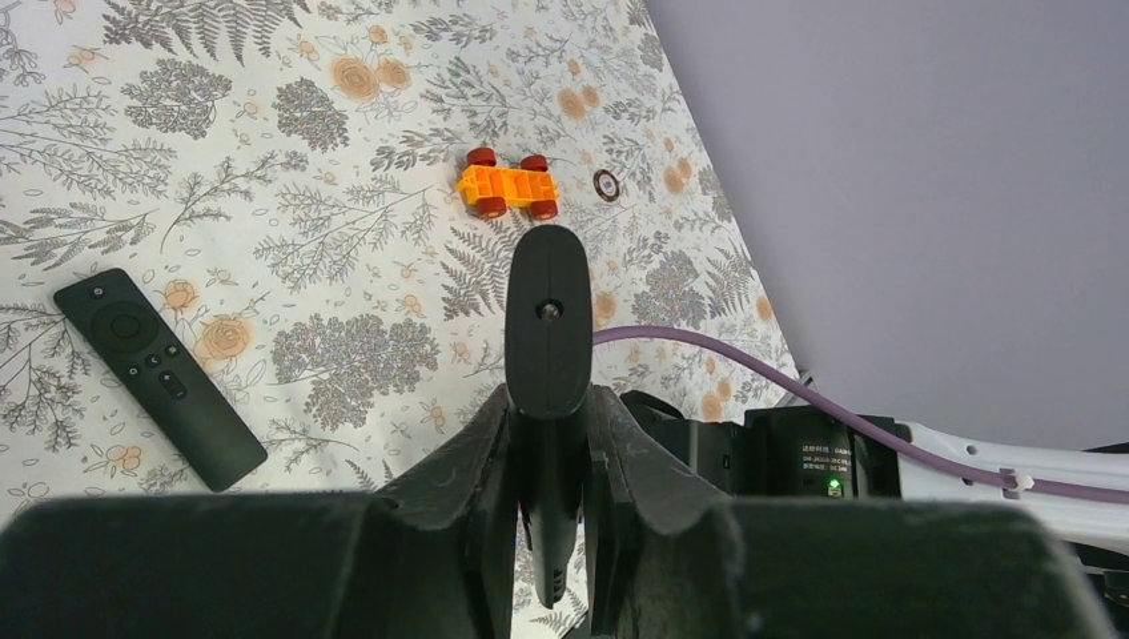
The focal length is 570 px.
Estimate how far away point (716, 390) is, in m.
0.731
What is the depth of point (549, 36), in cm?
67.5
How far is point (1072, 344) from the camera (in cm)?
66.4
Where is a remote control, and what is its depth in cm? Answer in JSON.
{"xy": [104, 305], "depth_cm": 33.9}
